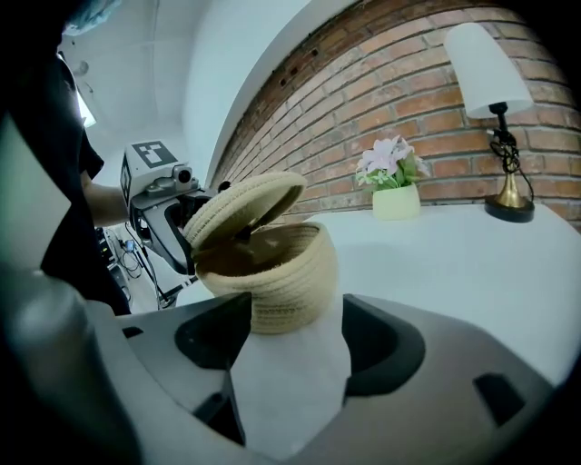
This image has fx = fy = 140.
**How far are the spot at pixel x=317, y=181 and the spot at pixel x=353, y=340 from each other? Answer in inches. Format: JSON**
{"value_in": 22.9}

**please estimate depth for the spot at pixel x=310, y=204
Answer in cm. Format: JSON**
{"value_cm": 66.4}

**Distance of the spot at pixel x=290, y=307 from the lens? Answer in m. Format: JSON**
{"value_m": 0.115}

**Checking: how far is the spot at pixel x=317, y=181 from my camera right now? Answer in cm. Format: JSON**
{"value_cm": 57.2}

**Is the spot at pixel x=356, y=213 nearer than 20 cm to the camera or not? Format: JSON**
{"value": false}

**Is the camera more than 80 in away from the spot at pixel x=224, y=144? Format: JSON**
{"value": false}

